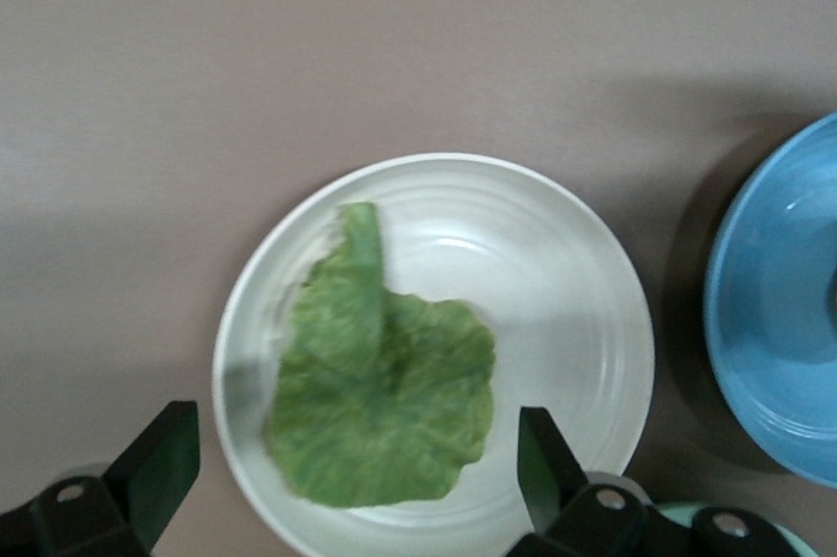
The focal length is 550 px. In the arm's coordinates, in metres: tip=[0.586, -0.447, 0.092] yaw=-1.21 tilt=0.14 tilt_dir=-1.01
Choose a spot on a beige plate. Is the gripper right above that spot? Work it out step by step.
Beige plate: pixel (558, 291)
Going straight down, the gripper lands at: (347, 361)
Error right in the image ≈ 0.103 m
Error up in the image ≈ 0.023 m
Image right, in the arm's axes = (cos(yaw), sin(yaw)) = (cos(-1.21), sin(-1.21)) = (0.353, -0.936)
Image up, in the arm's axes = (-sin(yaw), cos(yaw)) = (0.936, 0.353)
Move = error right × image right + error up × image up = 0.103 × (0.353, -0.936) + 0.023 × (0.936, 0.353) = (0.058, -0.088) m
New position = tip + move = (0.586, -0.447) + (0.058, -0.088) = (0.644, -0.535) m
Distance to move = √(0.058² + (-0.088)²) = 0.105 m
Lined up (within 0.02 m)? 0.105 ≥ 0.02, so no
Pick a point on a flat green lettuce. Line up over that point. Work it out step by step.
Flat green lettuce: pixel (381, 404)
Going straight down, the gripper lands at: (347, 361)
Error right in the image ≈ 0.016 m
Error up in the image ≈ -0.024 m
Image right, in the arm's axes = (cos(yaw), sin(yaw)) = (cos(-1.21), sin(-1.21)) = (0.353, -0.936)
Image up, in the arm's axes = (-sin(yaw), cos(yaw)) = (0.936, 0.353)
Move = error right × image right + error up × image up = 0.016 × (0.353, -0.936) + (-0.024) × (0.936, 0.353) = (-0.017, -0.023) m
New position = tip + move = (0.586, -0.447) + (-0.017, -0.023) = (0.569, -0.470) m
Distance to move = √((-0.017)² + (-0.023)²) = 0.029 m
Already lined up (within 0.02 m)? 0.029 ≥ 0.02, so no
